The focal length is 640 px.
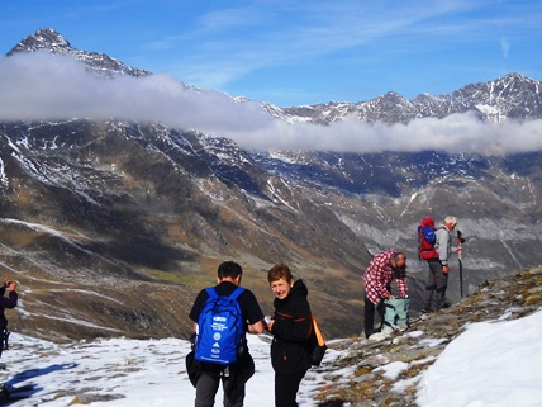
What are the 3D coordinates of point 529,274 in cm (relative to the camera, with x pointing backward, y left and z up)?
(-2059, -800, -218)

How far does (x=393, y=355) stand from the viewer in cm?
1583

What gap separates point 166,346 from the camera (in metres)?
30.6

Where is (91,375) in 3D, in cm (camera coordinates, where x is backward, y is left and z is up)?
(-2125, 589, -565)

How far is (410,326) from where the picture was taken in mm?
19064

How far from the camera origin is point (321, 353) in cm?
1096

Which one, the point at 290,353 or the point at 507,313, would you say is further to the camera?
the point at 507,313

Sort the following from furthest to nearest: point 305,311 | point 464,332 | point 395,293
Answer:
point 395,293
point 464,332
point 305,311

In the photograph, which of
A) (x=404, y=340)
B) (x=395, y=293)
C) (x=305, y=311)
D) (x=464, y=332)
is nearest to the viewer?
(x=305, y=311)

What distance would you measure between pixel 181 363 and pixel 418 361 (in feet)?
36.9

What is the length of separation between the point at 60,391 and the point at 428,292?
12.4m

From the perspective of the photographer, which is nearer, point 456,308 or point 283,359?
point 283,359

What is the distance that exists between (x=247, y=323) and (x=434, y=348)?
6091 mm

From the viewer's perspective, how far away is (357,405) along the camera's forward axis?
13240 mm

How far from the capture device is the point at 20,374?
21496 millimetres

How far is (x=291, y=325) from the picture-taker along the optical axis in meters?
11.0

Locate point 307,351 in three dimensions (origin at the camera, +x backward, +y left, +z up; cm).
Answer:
(-1108, -60, -249)

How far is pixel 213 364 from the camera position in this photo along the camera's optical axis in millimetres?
10949

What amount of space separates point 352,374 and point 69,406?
685cm

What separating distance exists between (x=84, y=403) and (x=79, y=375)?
5.91 meters

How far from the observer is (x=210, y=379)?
11081mm

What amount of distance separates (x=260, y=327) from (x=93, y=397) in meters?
7.76

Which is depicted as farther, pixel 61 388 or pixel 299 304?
pixel 61 388
